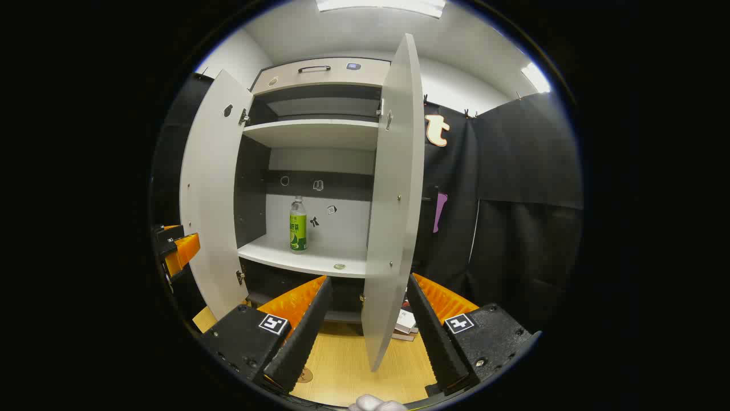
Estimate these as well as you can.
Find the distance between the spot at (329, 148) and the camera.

Roughly 659 millimetres.

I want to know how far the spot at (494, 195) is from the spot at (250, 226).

Roughly 1360 millimetres.

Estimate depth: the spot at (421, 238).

Roughly 1034 millimetres.

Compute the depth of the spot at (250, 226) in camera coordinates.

Roughly 583 millimetres.

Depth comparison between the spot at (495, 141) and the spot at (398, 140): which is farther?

The spot at (495, 141).

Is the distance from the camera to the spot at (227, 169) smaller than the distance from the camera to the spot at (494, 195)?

Yep.

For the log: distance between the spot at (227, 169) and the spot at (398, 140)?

Roughly 518 millimetres.

